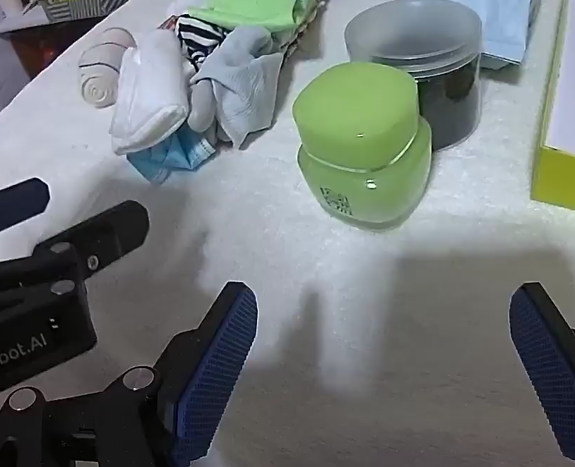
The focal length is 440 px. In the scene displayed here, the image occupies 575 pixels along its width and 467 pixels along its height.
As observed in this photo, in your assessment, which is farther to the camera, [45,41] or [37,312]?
[45,41]

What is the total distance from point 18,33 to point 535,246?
4.298ft

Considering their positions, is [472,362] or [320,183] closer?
[472,362]

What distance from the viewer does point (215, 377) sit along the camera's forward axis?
91 mm

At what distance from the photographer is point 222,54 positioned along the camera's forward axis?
23.7cm

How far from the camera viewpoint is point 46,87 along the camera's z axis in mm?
414

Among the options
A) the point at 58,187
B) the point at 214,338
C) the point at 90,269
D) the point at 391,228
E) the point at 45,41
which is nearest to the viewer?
the point at 214,338

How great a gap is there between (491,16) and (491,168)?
9.3cm

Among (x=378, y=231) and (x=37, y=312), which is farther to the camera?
(x=378, y=231)

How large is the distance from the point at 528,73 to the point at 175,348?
0.258 metres

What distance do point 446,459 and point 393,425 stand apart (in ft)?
0.076

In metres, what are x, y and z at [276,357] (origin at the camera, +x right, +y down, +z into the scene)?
(-0.006, 0.050, 0.173)

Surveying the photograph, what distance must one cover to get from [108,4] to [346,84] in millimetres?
553

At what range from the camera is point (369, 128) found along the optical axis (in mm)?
153

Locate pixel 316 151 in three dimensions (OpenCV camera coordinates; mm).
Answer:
(11, -33, 171)

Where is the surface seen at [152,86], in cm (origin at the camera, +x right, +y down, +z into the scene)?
(-7.8, -7.8, 22.5)

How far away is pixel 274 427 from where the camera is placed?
0.156 m

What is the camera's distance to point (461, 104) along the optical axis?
0.631 ft

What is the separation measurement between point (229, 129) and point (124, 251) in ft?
0.359

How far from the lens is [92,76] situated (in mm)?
309

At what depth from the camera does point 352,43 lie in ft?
0.634

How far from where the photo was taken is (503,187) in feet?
0.619

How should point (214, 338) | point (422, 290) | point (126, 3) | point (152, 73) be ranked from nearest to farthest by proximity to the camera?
point (214, 338)
point (422, 290)
point (152, 73)
point (126, 3)
